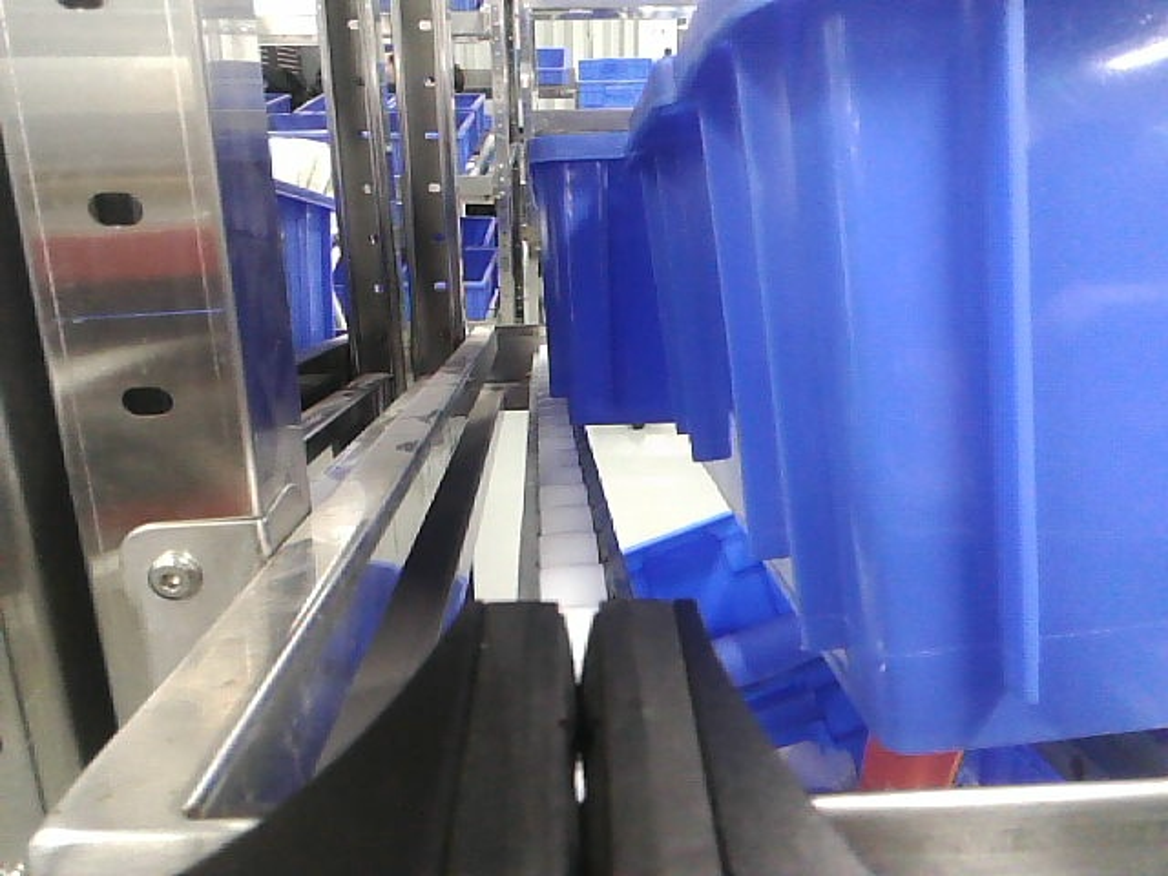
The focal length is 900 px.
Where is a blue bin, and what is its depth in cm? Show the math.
Location: (606, 347)
Opposite edges: (576, 136), (615, 422)
Size in the image = sqrt((615 - 576)^2 + (422 - 136)^2) = 289 px
Real size ≈ 17.2 cm
Depth = focal length * real size / size in the image = 900 * 17.2 / 289 = 53.6 cm
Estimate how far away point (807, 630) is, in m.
0.219
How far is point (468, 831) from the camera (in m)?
0.068
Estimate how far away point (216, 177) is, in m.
0.237
